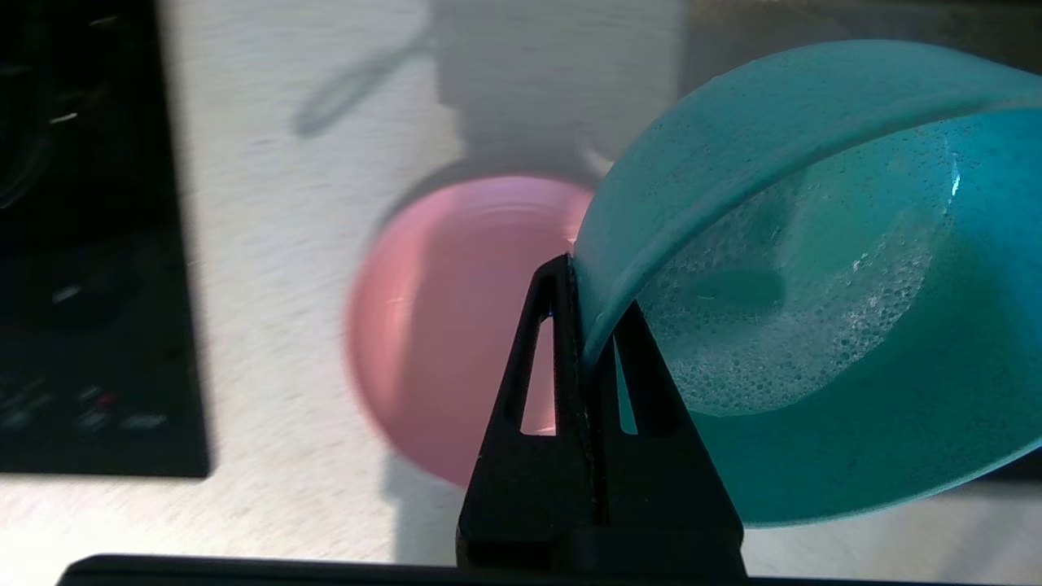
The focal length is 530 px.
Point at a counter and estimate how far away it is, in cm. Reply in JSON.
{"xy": [278, 245], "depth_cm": 31.2}
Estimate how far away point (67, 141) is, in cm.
28.6
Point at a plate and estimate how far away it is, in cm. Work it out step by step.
Position in the image: (455, 325)
Endpoints: (386, 437), (502, 177)
Apparent span = sqrt((502 - 386)^2 + (437 - 177)^2) = 285 px
True span ≈ 16.7 cm
Depth = focal length * true span / apparent span = 530 * 16.7 / 285 = 31.1 cm
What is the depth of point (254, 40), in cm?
27.9
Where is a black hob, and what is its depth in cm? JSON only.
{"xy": [89, 245], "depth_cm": 30.6}
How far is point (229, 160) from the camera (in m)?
0.295
